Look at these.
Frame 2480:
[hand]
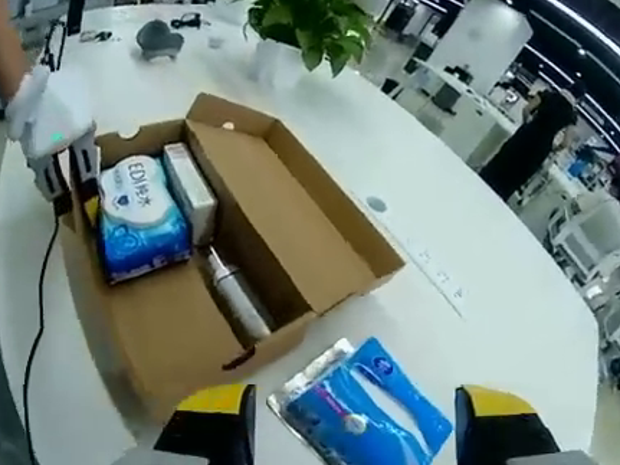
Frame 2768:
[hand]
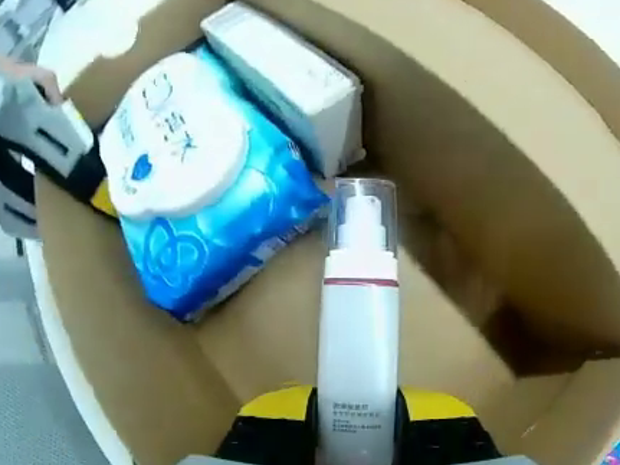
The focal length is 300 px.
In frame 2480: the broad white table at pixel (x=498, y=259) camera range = 23 inches
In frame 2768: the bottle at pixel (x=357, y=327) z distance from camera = 4 inches
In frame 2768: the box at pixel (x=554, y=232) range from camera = 3 inches
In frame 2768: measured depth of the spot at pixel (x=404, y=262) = 6 inches
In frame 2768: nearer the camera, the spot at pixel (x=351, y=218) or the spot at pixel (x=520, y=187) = The spot at pixel (x=520, y=187)
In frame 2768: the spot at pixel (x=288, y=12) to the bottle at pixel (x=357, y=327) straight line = 6 inches
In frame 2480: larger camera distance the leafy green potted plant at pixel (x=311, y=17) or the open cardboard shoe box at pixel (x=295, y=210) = The leafy green potted plant
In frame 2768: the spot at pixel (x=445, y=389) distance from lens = 5 inches
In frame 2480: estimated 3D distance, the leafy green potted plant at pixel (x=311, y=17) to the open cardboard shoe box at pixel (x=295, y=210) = 19 inches
